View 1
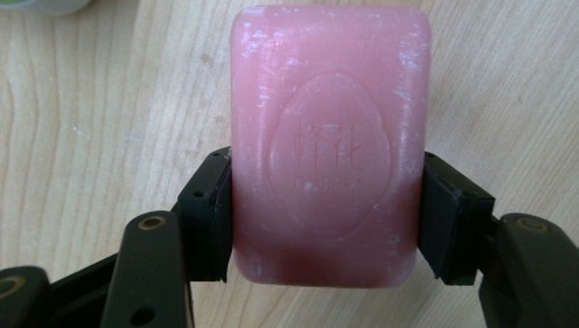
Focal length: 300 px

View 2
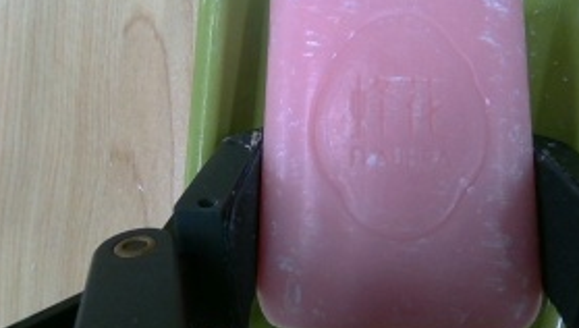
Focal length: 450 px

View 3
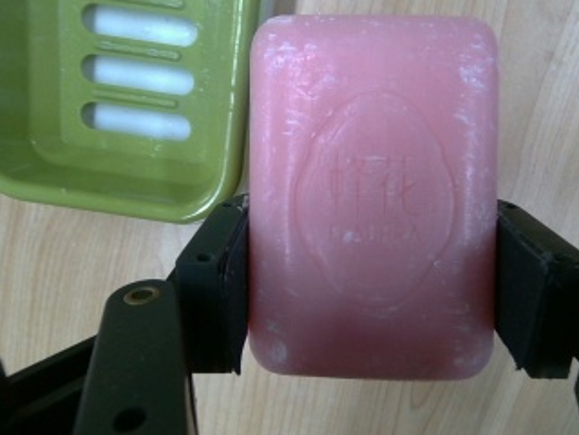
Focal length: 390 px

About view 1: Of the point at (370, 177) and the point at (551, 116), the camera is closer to the point at (370, 177).
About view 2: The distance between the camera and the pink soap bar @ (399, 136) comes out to 7.3 centimetres.
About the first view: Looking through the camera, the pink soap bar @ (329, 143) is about 7.2 centimetres away.
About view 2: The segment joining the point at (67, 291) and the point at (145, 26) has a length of 9.2 centimetres.
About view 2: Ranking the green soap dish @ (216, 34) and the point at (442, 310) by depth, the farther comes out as the green soap dish @ (216, 34).
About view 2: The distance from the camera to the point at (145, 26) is 14.1 centimetres.
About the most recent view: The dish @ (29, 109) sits 14.8 centimetres from the camera.
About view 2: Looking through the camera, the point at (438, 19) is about 7.3 centimetres away.
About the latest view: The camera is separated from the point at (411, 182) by 6.8 centimetres.
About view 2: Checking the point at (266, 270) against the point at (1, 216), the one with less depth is the point at (266, 270).
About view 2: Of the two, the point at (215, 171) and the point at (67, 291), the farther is the point at (67, 291).
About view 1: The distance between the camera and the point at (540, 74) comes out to 11.4 centimetres.
